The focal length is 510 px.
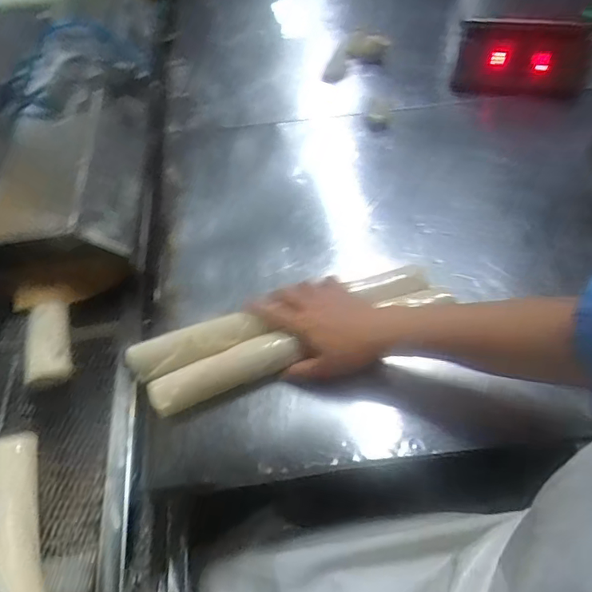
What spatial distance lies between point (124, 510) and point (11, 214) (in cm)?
41.4

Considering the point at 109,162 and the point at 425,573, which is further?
the point at 109,162

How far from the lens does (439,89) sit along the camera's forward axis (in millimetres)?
881

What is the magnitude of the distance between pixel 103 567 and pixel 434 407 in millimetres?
382

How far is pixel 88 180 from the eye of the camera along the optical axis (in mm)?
673

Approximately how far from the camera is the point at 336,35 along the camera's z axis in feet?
3.48

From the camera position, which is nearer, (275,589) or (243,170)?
(275,589)

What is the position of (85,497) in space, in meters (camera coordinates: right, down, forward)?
(-0.219, 0.210, 0.544)

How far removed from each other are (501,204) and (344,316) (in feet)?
1.11

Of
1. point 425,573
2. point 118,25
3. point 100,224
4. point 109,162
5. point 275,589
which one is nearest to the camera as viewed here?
point 425,573

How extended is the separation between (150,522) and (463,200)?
0.64 m

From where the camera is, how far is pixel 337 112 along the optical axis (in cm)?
95.3

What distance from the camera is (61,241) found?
0.62 m

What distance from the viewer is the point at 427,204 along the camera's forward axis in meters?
0.76

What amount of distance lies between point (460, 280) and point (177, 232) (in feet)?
1.32

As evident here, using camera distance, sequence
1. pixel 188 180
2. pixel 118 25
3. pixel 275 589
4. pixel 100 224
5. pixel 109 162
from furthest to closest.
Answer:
pixel 118 25 → pixel 188 180 → pixel 109 162 → pixel 100 224 → pixel 275 589

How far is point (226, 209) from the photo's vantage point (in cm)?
78.7

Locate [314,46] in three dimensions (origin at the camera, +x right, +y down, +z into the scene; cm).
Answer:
(3.6, -49.0, 100.0)

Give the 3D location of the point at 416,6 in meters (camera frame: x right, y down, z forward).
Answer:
(0.244, -0.585, 1.025)

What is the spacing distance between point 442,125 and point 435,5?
39.9cm

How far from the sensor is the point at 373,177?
2.598 ft

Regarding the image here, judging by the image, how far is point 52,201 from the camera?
2.338 feet
